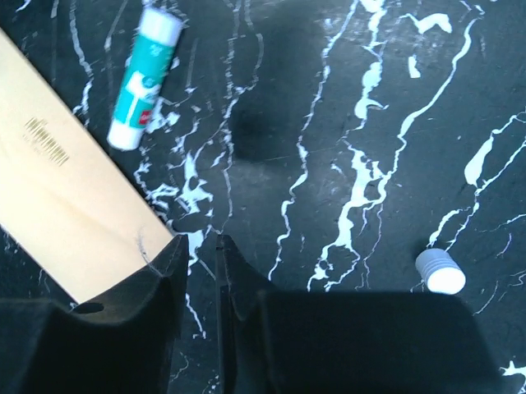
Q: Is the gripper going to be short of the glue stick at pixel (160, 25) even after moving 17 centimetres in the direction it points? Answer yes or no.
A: no
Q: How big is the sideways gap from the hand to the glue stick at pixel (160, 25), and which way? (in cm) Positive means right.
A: -1.9
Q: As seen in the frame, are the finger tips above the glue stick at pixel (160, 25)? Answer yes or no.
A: no
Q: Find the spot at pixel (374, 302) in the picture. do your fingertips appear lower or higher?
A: higher
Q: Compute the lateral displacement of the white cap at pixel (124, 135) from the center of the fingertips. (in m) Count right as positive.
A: -0.044
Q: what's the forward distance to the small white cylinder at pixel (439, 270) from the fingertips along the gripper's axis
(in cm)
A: 1.4
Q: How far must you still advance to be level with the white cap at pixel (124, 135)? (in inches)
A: 2.9
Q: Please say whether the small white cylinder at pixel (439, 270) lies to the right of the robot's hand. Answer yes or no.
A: yes
